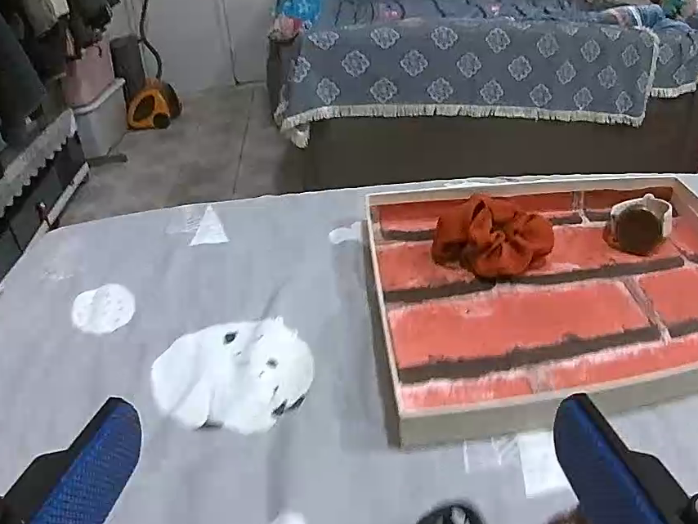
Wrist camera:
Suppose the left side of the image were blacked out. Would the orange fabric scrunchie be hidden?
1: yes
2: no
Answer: 2
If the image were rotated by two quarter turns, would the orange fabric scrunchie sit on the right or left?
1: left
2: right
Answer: 1
